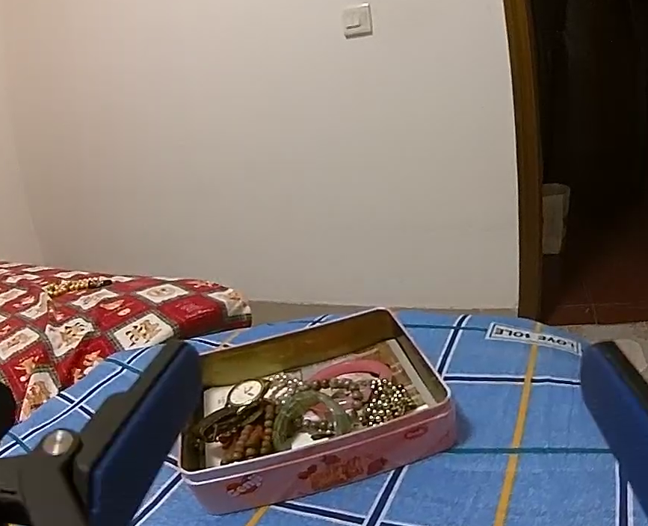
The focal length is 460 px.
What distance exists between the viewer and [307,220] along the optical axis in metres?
1.578

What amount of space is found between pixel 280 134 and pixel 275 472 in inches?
52.26

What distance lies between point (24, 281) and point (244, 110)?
36.69 inches

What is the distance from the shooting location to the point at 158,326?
61.9cm

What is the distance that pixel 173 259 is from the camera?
6.160 feet

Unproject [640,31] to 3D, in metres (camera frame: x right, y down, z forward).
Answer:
(1.925, -1.400, 2.051)

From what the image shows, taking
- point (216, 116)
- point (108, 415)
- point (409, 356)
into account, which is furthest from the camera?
point (216, 116)

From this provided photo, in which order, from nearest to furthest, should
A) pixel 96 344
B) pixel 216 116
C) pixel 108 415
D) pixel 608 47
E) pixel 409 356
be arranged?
pixel 108 415
pixel 409 356
pixel 96 344
pixel 216 116
pixel 608 47

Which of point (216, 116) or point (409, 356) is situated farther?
point (216, 116)

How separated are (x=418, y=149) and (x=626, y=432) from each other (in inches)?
53.05

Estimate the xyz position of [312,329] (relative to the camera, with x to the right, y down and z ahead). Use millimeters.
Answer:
(-11, 63, 432)

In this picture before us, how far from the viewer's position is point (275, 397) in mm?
376

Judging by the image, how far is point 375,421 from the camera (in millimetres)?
342

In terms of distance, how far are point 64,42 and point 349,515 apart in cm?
217.1

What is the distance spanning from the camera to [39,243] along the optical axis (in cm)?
222.8

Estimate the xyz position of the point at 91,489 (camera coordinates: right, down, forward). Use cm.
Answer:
(-4.2, 4.1, 6.7)

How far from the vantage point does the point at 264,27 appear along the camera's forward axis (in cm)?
135.8

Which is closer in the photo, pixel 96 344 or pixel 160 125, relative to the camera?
pixel 96 344

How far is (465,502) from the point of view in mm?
268

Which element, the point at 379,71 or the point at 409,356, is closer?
the point at 409,356

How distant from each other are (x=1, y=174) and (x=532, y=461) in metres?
2.609

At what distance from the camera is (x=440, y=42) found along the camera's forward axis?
119.3 centimetres

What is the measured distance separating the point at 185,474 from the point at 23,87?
2382 mm
